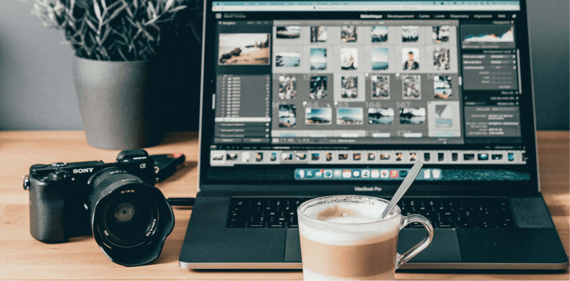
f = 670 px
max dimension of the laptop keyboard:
27 cm.
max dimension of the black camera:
14 cm.
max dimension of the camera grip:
6 cm.
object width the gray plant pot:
10 cm.
